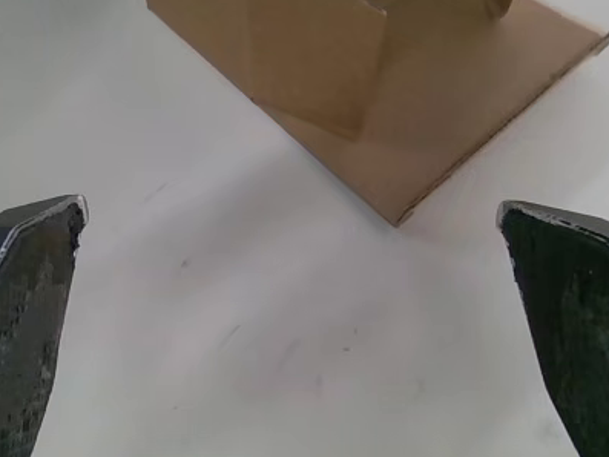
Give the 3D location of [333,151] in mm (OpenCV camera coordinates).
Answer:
(9, -26, 199)

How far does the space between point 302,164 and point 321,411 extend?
0.079 m

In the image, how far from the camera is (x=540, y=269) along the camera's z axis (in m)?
0.095

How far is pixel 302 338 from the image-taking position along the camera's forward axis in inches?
6.83

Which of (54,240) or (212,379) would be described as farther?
(212,379)

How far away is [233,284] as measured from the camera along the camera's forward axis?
0.593ft

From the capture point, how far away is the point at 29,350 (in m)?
0.074

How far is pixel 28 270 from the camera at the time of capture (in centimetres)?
7.4

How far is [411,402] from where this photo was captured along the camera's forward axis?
16.2cm

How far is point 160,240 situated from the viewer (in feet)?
0.613

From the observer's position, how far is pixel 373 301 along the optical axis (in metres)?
0.178

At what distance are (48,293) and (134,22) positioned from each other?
0.176 m

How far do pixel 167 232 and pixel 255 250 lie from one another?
2.9 centimetres

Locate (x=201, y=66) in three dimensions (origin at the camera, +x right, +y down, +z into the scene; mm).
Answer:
(-38, -61, 220)

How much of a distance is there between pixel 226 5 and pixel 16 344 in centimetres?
14.4

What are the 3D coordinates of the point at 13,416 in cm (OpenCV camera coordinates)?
(-3.5, 2.3, 6.9)

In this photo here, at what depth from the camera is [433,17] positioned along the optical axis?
0.221 metres

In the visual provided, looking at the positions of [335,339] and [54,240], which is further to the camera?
[335,339]

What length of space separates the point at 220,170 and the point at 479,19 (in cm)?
11.0

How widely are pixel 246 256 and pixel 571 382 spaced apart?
0.113 meters
